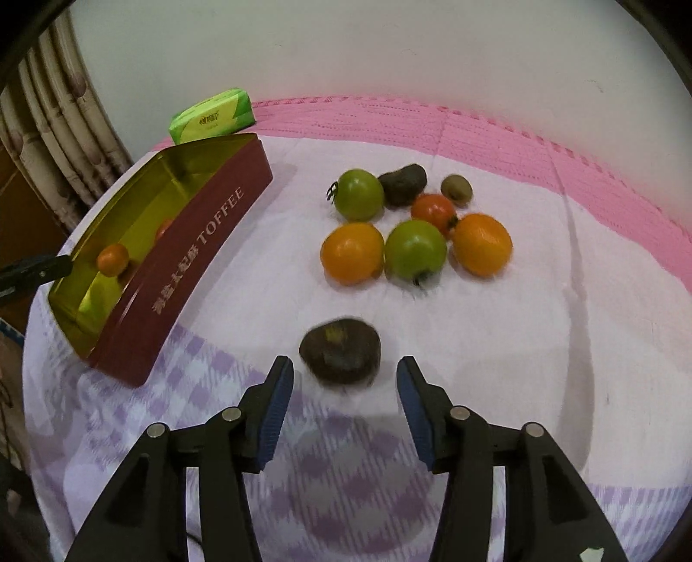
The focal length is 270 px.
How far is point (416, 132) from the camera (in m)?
0.27
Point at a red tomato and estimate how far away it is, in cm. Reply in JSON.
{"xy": [434, 210], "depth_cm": 16.0}
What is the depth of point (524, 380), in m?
0.12
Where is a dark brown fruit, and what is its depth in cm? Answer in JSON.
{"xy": [341, 357], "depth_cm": 11.3}
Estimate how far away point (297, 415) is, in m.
0.12
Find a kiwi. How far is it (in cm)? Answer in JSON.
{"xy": [456, 188], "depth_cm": 17.8}
